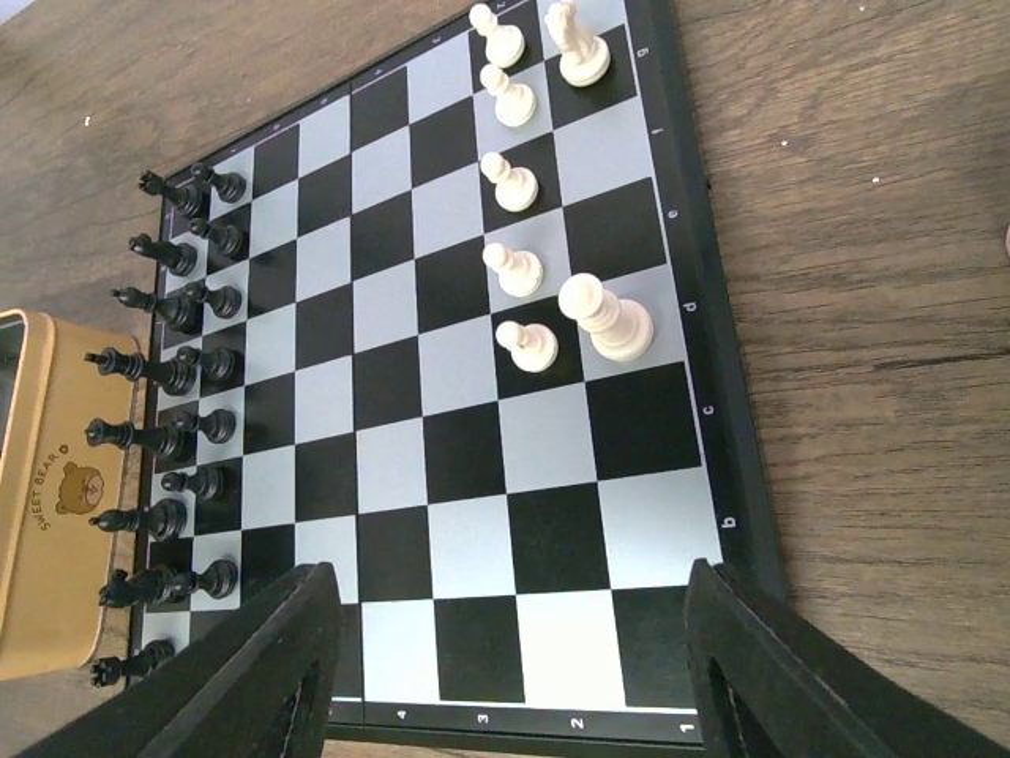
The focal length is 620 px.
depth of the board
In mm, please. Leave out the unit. 199
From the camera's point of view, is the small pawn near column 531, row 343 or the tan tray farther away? tan tray
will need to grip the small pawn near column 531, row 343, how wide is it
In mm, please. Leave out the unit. 14
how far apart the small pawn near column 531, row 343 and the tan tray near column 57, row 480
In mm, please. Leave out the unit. 264
